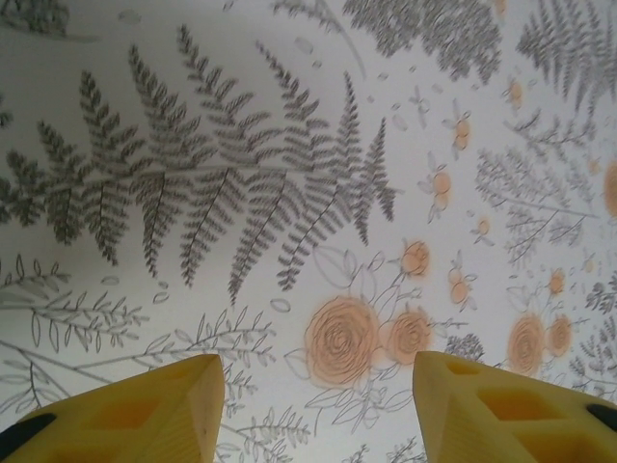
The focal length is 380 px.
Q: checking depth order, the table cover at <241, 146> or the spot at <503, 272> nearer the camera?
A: the table cover at <241, 146>
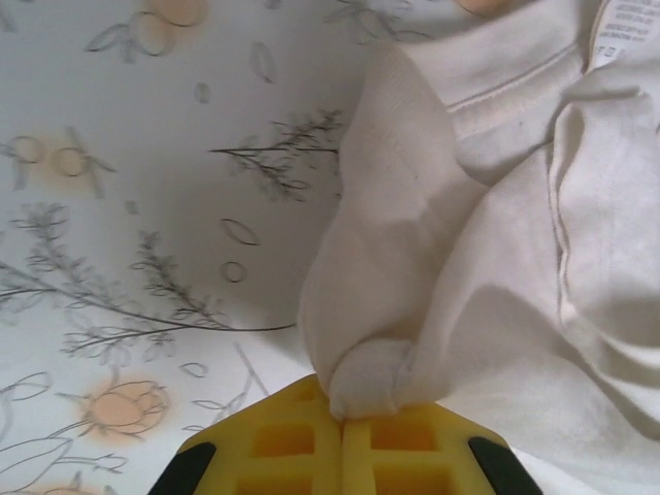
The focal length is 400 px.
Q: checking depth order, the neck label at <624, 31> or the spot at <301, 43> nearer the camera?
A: the spot at <301, 43>
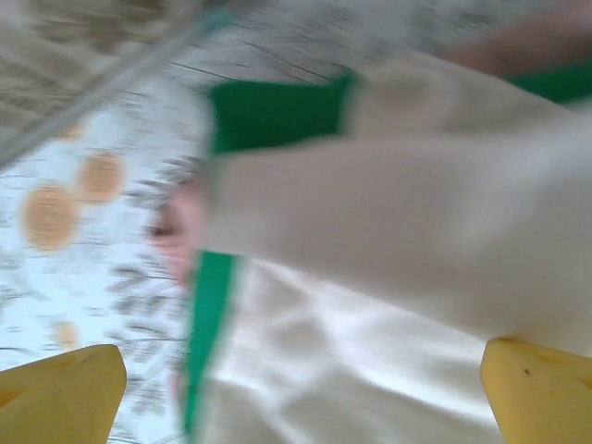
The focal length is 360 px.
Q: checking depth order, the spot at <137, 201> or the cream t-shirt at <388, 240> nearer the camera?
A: the cream t-shirt at <388, 240>
